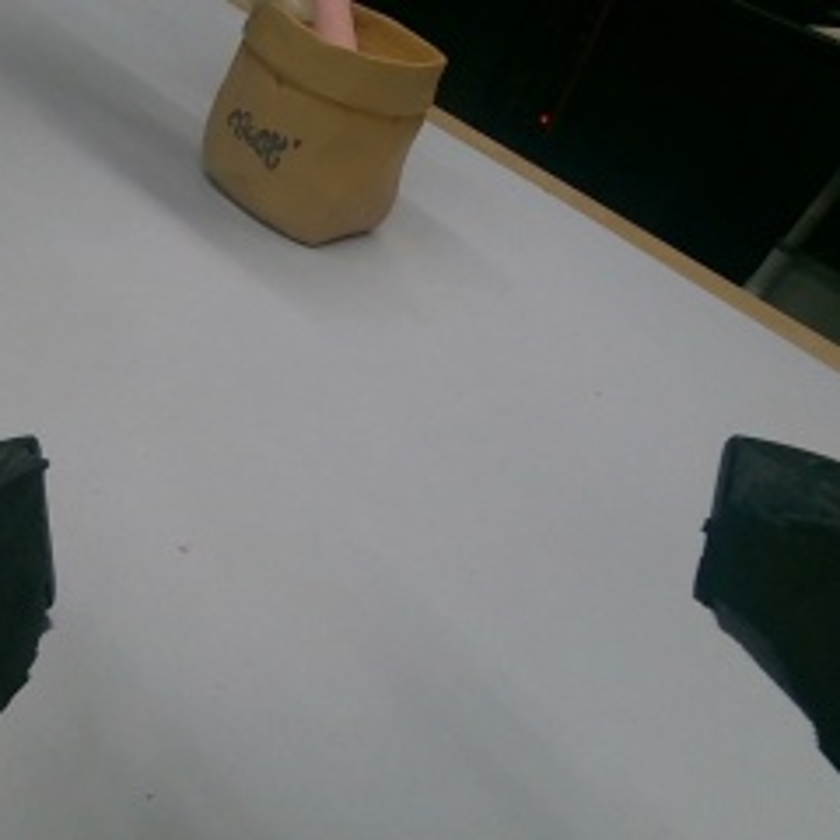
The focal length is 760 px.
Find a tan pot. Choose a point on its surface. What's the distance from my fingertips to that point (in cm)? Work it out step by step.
Where the fingertips would meet: at (373, 464), depth ≈ 11.2 cm
Tan pot: at (323, 106), depth ≈ 27.7 cm
Forward = object depth - fingertip depth = 27.7 - 11.2 = 16.5 cm
Right of the fingertips ≈ -0.5 cm
Down from the fingertips ≈ -12.0 cm
Straight-line distance = √(forward² + right² + down²) = √(16.5² + (-0.5)² + (-12.0)²) = 20.4 cm
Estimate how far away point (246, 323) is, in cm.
25.8
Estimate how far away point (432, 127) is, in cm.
48.1
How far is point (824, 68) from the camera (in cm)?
92.0
